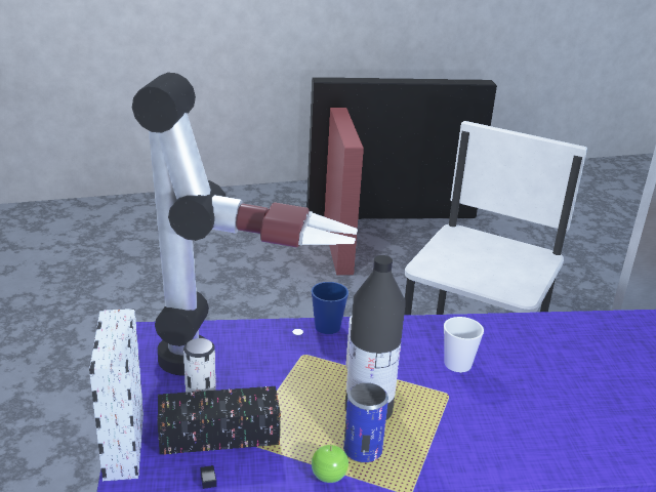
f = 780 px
### What's the distance to the bottle located at column 376, row 331 from the camera position? Give it in metres. Round it.
It's roughly 1.3 m from the lens.

### the surface at column 210, row 490 or the surface at column 519, row 154 nearer to camera
The surface at column 210, row 490 is in front.

### Between the surface at column 178, row 132 and the surface at column 564, row 232, which is at greater depth?
Looks like the surface at column 564, row 232.

### Tell me how far into the scene the box located at column 218, row 419 sits, measured from the camera. Give it in metres. Round it.
About 1.3 m from the camera.

### Estimate the true distance between the box located at column 218, row 419 and the surface at column 564, row 232. Give it in metres. Round it.
1.7 m

